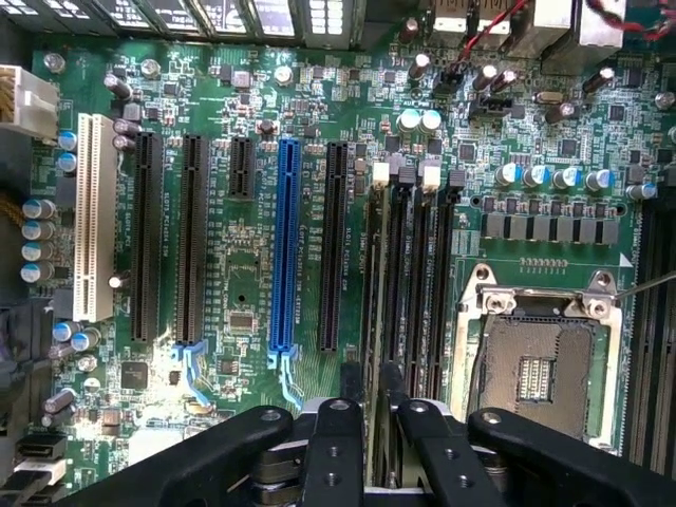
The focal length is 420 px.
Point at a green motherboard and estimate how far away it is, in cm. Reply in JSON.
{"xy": [243, 306], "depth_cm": 18.4}
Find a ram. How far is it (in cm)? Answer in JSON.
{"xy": [375, 306], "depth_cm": 18.3}
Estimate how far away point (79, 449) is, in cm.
18.5
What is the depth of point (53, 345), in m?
0.171
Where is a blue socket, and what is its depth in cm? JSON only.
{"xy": [283, 243], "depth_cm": 17.5}
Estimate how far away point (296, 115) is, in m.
0.181
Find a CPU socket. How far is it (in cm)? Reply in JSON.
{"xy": [539, 363], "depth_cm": 18.5}
